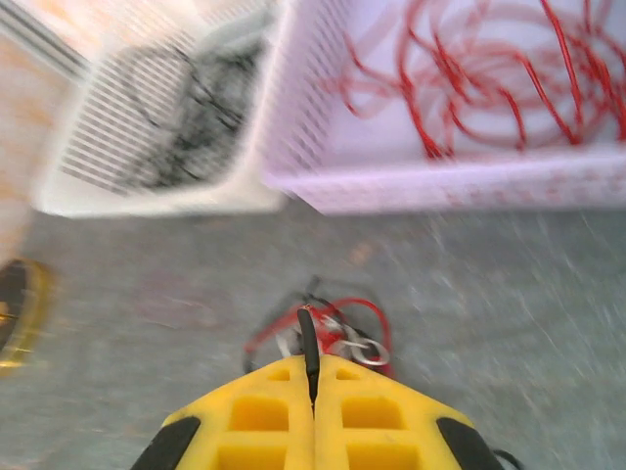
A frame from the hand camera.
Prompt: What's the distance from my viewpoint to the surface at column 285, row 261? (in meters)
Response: approximately 0.339 m

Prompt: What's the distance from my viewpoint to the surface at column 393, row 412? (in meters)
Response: approximately 0.070 m

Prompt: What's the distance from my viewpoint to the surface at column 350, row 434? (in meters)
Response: approximately 0.059 m

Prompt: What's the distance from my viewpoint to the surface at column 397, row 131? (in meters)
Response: approximately 0.332 m

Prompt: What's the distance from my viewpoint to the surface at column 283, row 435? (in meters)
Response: approximately 0.059 m

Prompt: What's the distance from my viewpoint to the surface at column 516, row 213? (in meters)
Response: approximately 0.266 m

